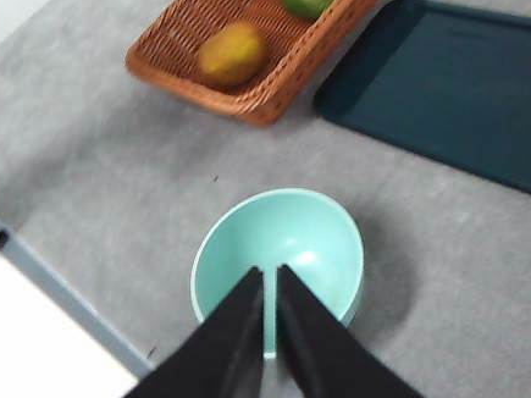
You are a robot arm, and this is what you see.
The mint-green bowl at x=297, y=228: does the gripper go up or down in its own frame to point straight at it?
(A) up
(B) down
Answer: (B) down
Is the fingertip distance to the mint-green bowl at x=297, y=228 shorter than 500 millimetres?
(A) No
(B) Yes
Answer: (B) Yes
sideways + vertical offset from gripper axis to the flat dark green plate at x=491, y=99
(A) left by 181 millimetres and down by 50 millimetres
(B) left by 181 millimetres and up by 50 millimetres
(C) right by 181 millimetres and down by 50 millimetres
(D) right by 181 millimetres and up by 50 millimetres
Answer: (C) right by 181 millimetres and down by 50 millimetres
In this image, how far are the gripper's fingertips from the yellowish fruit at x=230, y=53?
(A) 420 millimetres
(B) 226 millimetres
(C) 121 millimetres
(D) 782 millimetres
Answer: (A) 420 millimetres
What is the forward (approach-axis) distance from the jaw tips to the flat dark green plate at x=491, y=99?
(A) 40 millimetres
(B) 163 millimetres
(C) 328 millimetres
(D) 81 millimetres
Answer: (C) 328 millimetres
